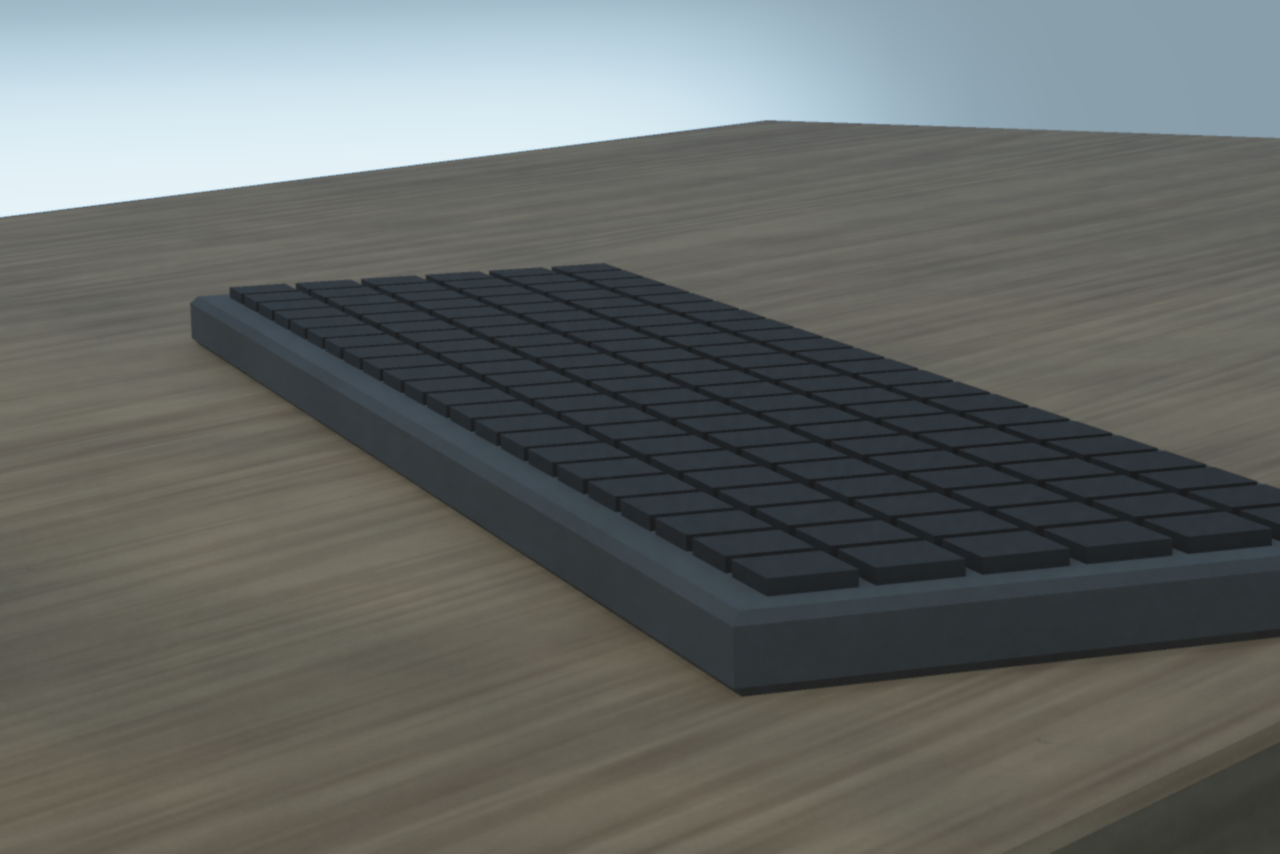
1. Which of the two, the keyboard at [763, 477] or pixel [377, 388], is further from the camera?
The more distant is pixel [377, 388].
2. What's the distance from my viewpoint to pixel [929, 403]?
The camera is 68.3cm from pixel [929, 403].
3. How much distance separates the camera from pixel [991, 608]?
That's 51.8cm.
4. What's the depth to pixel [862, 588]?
Its depth is about 52.0cm.
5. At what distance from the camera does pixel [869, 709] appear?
Approximately 49.9cm.
